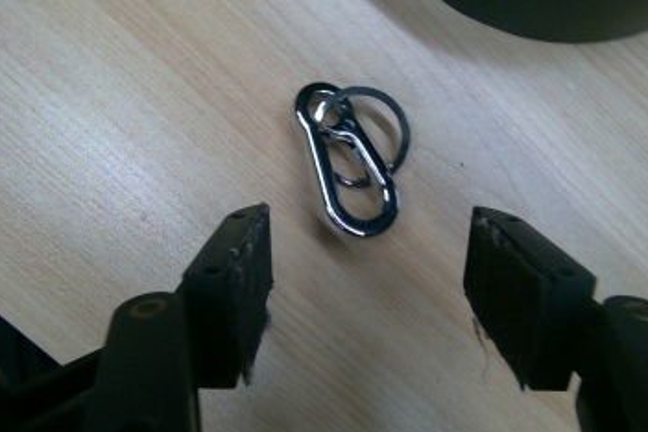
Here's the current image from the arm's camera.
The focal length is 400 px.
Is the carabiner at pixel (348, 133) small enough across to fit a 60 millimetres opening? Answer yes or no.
Yes.
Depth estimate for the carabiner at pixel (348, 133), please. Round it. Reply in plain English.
The camera sees the carabiner at pixel (348, 133) at a depth of 12 centimetres.
